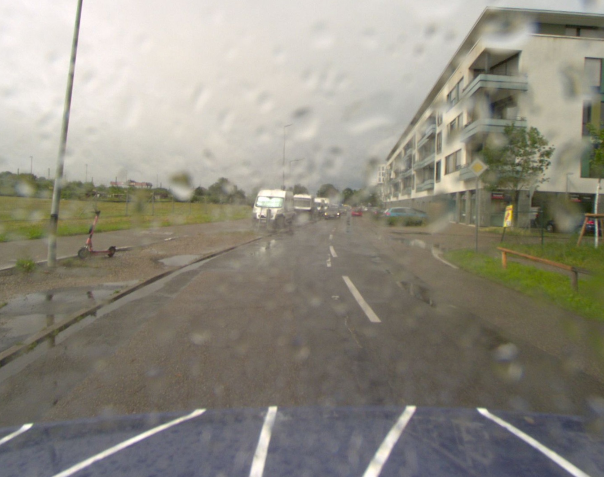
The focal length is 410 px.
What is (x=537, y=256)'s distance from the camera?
13.9 m

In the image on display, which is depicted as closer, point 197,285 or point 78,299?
point 78,299

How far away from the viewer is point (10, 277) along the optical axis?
748 centimetres

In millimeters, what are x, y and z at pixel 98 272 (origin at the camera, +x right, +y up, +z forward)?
(-4540, -732, 8825)

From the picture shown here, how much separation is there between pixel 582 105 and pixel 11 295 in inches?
1613

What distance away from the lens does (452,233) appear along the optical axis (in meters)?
28.1

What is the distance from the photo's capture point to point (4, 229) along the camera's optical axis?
14418 millimetres

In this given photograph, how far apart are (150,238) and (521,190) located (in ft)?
99.5

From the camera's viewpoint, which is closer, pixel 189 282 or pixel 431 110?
pixel 189 282

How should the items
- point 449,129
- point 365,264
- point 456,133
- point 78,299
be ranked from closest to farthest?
point 78,299 < point 365,264 < point 456,133 < point 449,129

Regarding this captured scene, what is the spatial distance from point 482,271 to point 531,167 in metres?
21.1

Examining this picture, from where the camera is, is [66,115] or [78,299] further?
[66,115]

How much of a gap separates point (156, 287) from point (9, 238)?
7248mm

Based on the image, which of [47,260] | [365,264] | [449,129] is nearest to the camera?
[47,260]

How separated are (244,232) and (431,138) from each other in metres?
44.6

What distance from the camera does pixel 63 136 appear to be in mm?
8299

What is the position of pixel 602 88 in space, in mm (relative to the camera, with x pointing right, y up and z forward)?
(24491, 12399, 34527)

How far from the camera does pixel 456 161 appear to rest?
4240cm

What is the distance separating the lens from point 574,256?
13518 mm

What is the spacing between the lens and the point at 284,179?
118ft

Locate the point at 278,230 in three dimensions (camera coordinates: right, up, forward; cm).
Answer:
(-149, 52, 2382)

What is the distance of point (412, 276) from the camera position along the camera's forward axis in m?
9.60

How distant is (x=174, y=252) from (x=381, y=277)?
6.69m
